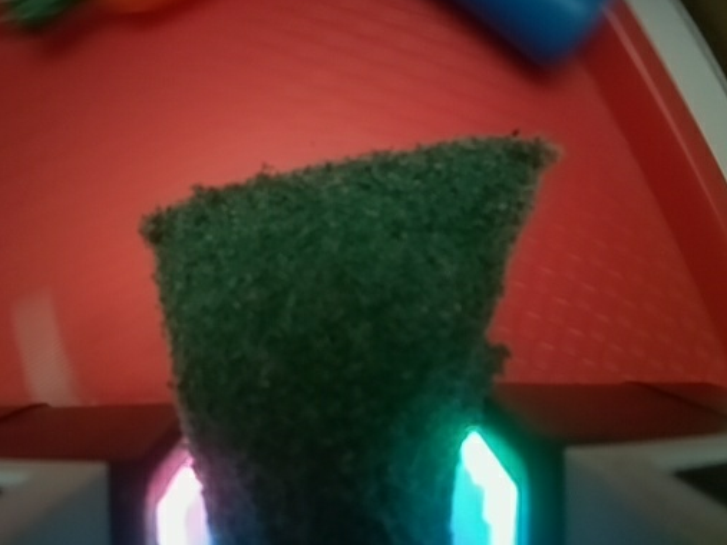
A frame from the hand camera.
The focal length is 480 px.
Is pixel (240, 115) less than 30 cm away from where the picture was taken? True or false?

true

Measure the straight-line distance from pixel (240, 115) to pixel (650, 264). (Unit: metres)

approximately 0.16 m

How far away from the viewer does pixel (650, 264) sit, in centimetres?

approximately 18 cm

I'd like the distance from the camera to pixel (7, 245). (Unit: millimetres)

approximately 156 mm

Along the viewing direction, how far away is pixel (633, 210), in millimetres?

approximately 185 mm

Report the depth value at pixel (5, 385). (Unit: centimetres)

approximately 15 cm

